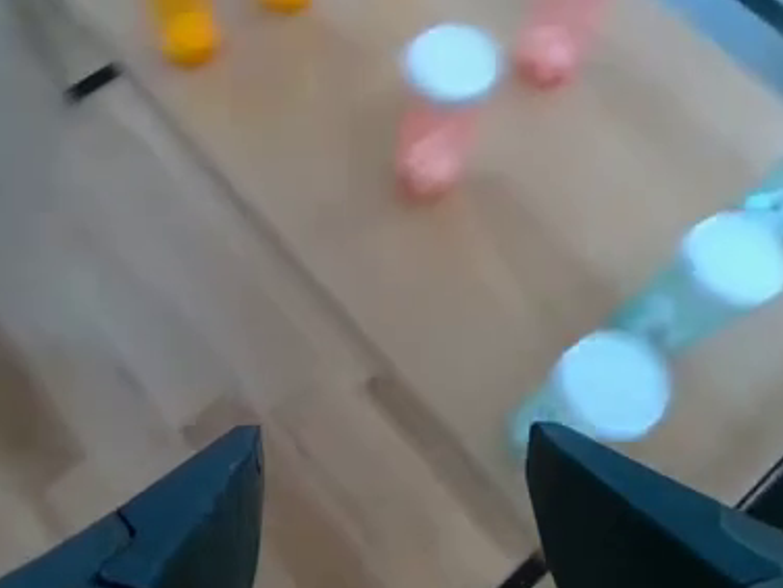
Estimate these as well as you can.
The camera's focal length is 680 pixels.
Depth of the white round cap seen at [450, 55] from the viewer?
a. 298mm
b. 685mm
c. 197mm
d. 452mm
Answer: c
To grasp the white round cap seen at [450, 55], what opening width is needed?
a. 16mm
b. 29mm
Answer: b
